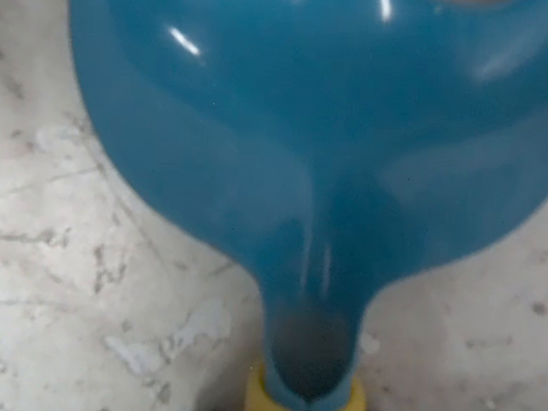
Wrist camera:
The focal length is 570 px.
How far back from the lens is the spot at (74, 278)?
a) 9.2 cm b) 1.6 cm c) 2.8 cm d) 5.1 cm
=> a
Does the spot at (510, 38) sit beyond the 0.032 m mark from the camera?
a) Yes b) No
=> a
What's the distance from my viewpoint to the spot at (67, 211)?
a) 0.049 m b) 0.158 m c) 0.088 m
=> c
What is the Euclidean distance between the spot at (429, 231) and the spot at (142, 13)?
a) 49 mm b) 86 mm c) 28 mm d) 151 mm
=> a
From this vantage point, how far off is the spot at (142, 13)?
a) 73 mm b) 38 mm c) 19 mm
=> a
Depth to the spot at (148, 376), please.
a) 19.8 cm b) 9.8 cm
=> b
